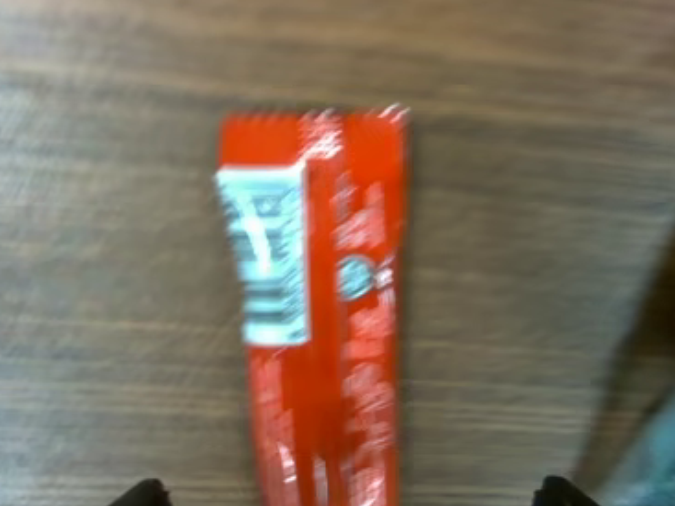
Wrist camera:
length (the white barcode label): 3.3cm
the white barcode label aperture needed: 1.3cm
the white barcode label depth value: 11.0cm
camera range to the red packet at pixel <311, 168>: 11.0cm
